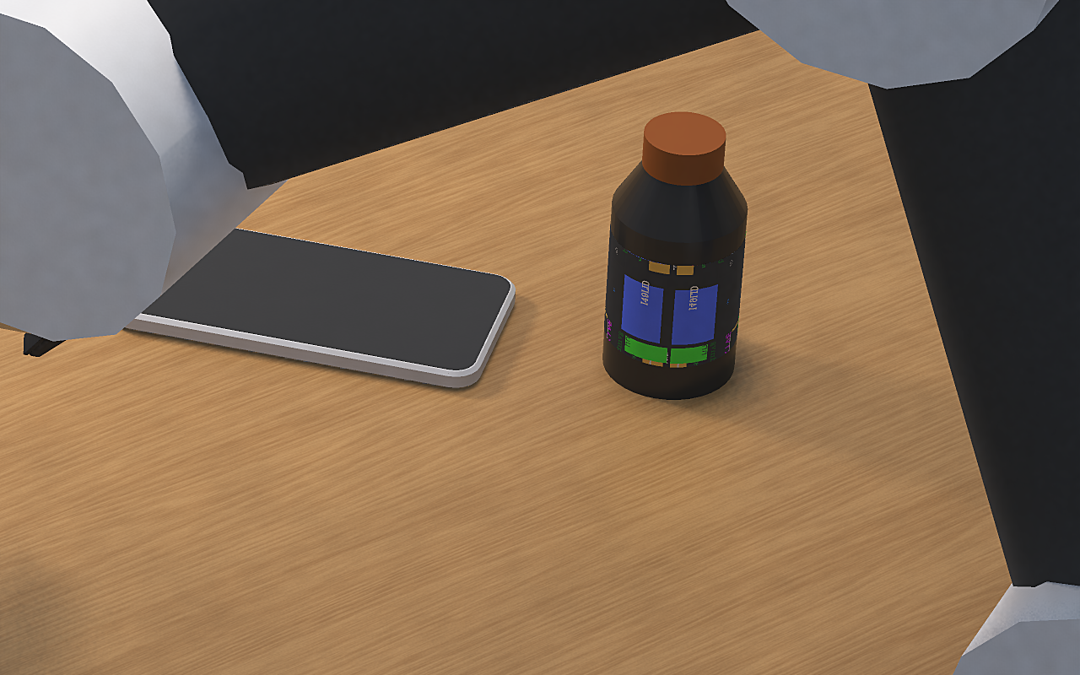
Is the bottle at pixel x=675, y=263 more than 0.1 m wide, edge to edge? Nope
